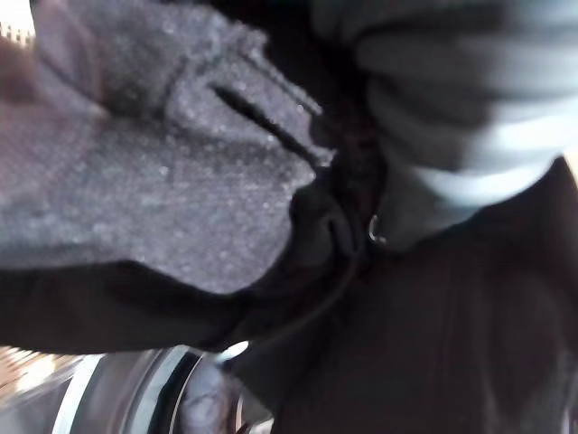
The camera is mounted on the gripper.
Does pixel <13, 337> appear closer to the camera than pixel <375, 188> in this picture?
No

Which is farther away in this picture, pixel <550, 75> or pixel <391, 340>?
Pixel <391, 340>

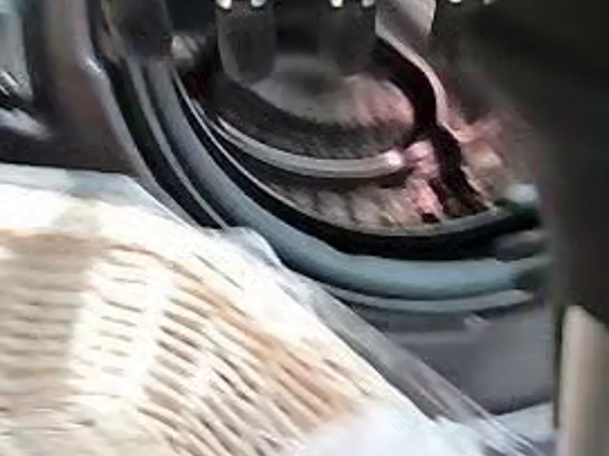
Does pixel <73, 41> appear closer to the camera than pixel <549, 122> in this picture?
No

Which is farther away in this picture, pixel <576, 185> or pixel <151, 409>?
Pixel <151, 409>

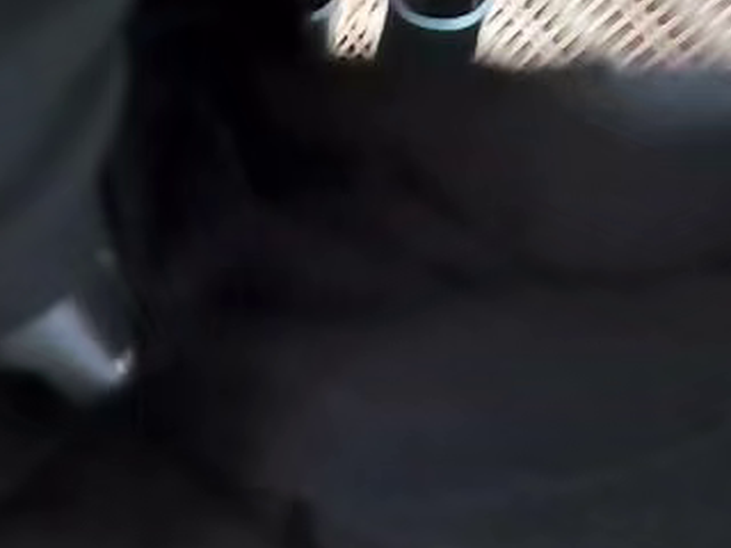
Does pixel <261, 320> appear closer to the camera than pixel <412, 156> in this picture?
Yes

Which is farther away in this picture, pixel <499, 69> or pixel <720, 329>?
Pixel <499, 69>

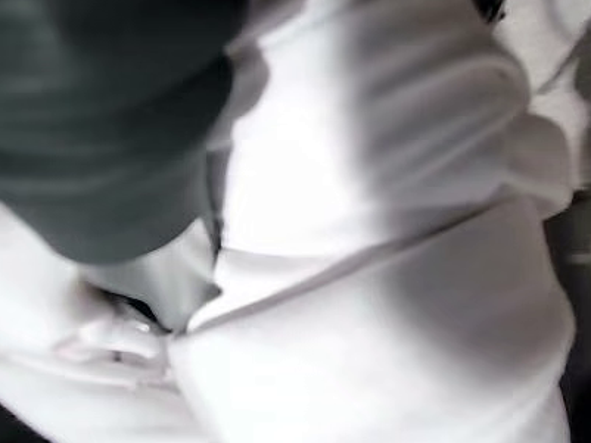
Does pixel <53, 64> appear closer to the camera than pixel <380, 19> in this picture?
Yes

Which is farther away in this picture, pixel <532, 414> or pixel <134, 169>?
Pixel <532, 414>

